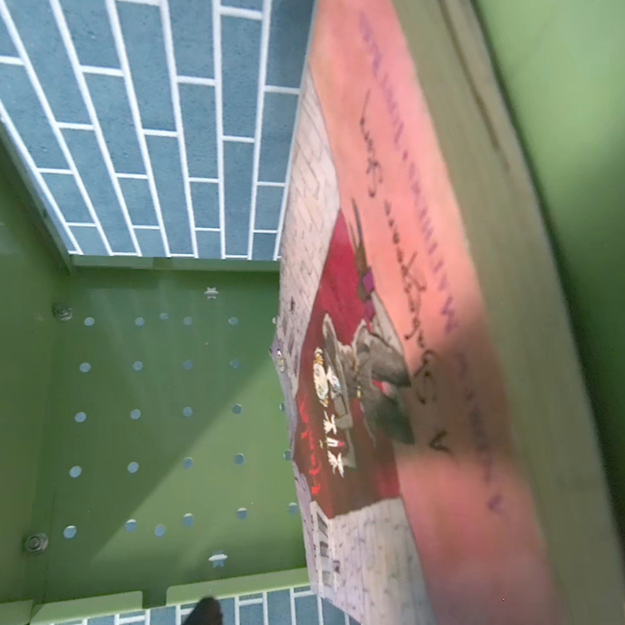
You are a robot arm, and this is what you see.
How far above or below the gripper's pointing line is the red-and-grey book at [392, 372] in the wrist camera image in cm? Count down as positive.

-4.6

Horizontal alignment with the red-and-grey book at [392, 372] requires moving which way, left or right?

right

